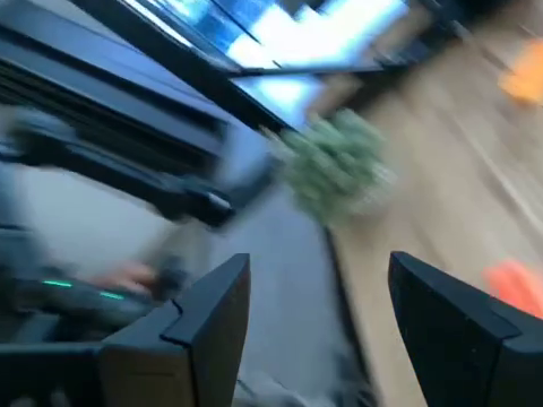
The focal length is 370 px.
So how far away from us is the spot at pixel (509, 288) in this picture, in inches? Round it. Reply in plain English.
The spot at pixel (509, 288) is at a depth of 13 inches.
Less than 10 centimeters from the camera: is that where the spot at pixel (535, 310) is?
No
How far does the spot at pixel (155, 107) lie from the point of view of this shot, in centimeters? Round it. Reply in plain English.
The depth of the spot at pixel (155, 107) is 105 centimeters.
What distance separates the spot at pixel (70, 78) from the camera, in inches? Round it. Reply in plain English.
The distance between the lens and the spot at pixel (70, 78) is 40 inches.
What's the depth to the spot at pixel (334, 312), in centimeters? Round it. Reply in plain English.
The spot at pixel (334, 312) appears at a camera distance of 50 centimeters.
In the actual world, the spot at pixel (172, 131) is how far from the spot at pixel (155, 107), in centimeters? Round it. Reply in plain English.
The distance of the spot at pixel (172, 131) from the spot at pixel (155, 107) is about 8 centimeters.
